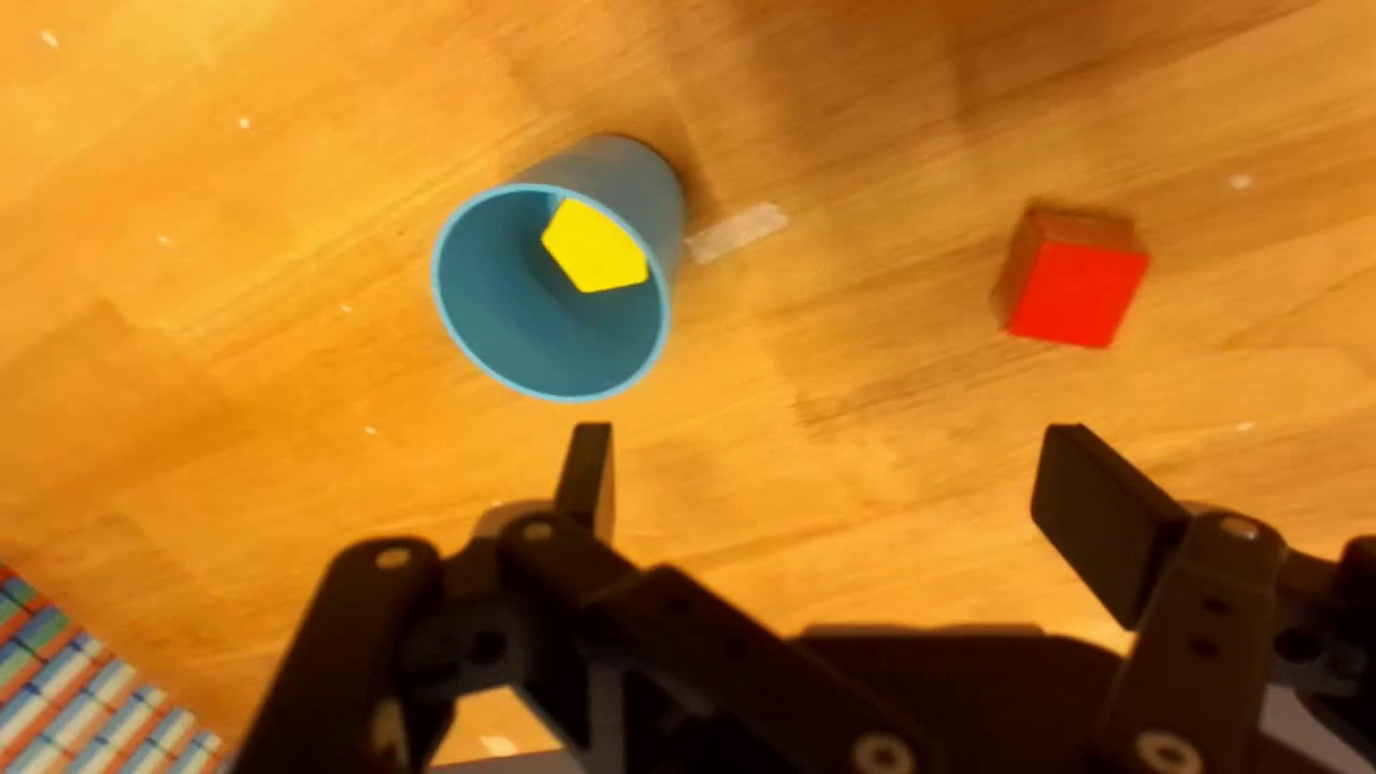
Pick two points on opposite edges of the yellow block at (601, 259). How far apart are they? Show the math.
Real size ≈ 3.7 cm
Edges: (556, 211), (626, 286)
Apparent size = √((626 - 556)² + (286 - 211)²) = 103 px
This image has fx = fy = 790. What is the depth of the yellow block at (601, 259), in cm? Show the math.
Distance = focal length × real size / apparent size = 790 × 3.7 / 103 = 28.4 cm
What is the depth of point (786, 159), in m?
0.29
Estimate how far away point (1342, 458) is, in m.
0.32
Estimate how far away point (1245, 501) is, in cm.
33.7
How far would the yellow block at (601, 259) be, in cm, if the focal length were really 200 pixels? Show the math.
Distance = focal length × real size / apparent size = 200 × 3.7 / 103 = 7.2 cm
